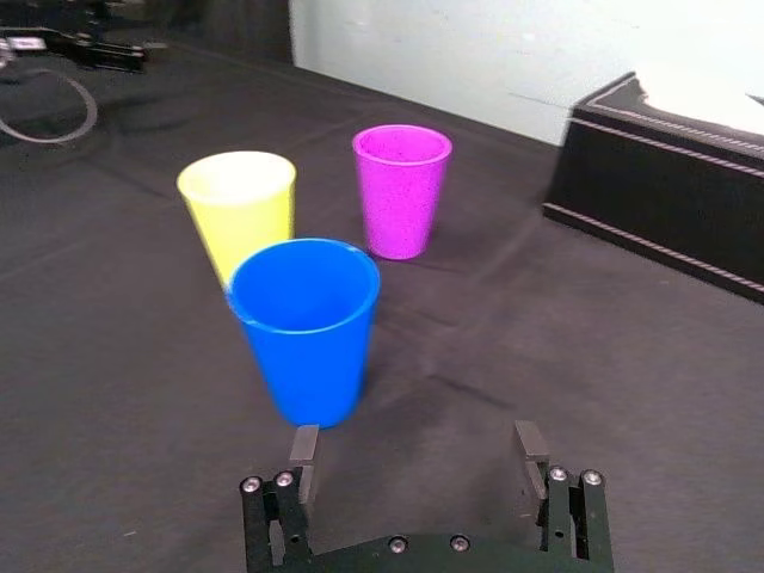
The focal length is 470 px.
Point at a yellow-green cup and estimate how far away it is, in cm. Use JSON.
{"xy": [221, 182], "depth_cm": 29.2}
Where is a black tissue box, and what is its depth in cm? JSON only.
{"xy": [666, 185], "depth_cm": 32.7}
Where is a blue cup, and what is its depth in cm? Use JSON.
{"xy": [303, 293], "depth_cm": 24.0}
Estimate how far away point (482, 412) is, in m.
0.252
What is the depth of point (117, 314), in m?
0.298
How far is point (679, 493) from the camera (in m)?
0.220
